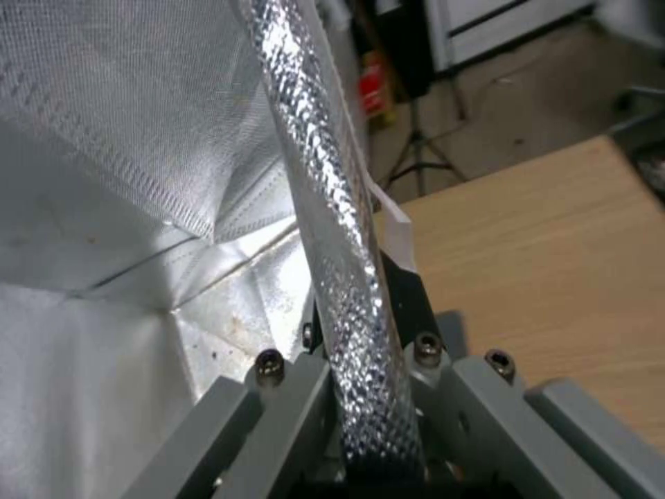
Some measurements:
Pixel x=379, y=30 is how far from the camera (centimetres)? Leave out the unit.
237.2

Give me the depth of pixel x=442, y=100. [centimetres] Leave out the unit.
236.6

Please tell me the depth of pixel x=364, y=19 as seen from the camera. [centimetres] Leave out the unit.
231.6

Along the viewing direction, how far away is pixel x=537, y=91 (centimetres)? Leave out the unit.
200.8

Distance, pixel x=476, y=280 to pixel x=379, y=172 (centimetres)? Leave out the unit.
166.2

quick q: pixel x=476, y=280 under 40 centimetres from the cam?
No.

